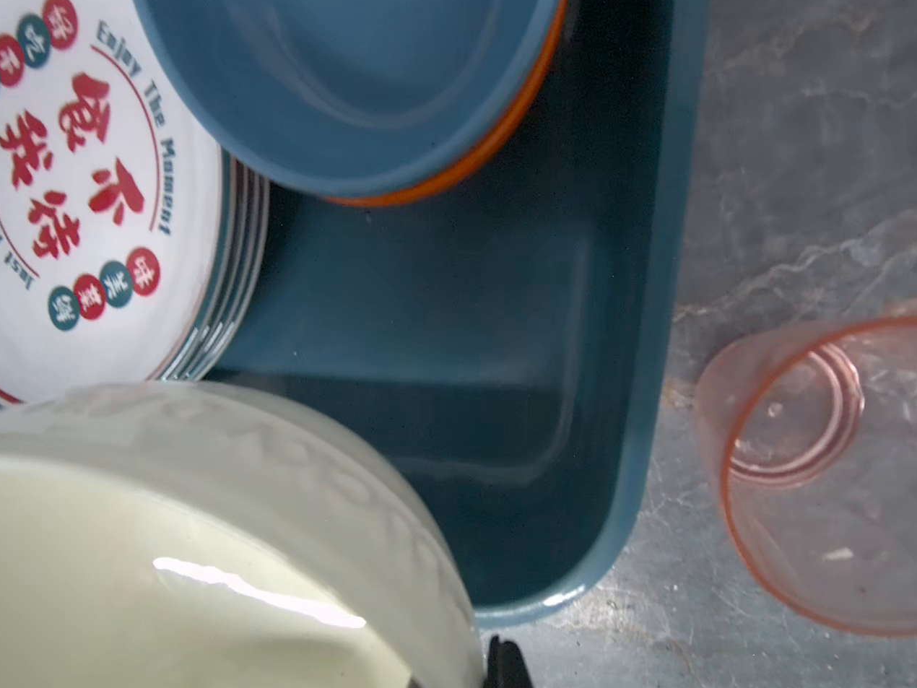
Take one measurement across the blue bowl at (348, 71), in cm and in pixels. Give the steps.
Actual span: about 9.5 cm
Opposite edges: (170, 79), (523, 79)
Span in the image = 523 - 170 = 353 px
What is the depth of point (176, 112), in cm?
18.4
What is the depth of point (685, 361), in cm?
19.1
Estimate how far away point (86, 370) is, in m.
0.213
